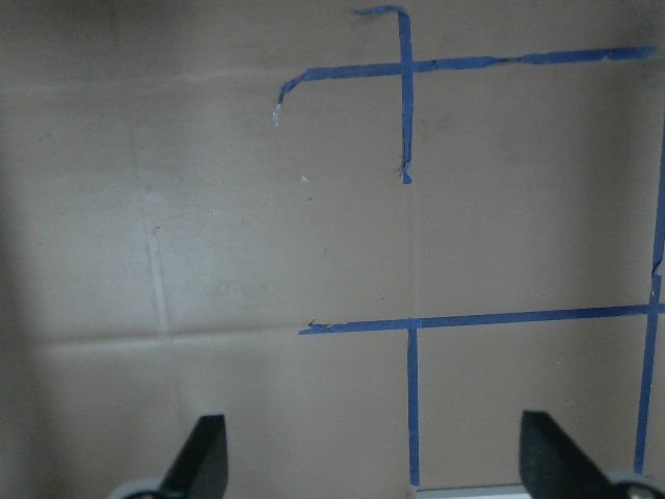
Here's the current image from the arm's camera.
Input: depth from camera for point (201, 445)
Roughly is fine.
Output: It's 13 centimetres away.
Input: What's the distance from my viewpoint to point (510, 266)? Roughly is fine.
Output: Maybe 47 centimetres.
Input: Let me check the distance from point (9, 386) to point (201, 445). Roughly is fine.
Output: It comes to 49 centimetres.
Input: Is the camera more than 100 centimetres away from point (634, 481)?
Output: no
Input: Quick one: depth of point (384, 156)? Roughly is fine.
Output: It's about 45 centimetres away.
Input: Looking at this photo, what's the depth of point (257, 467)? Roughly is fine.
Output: It's roughly 52 centimetres from the lens.
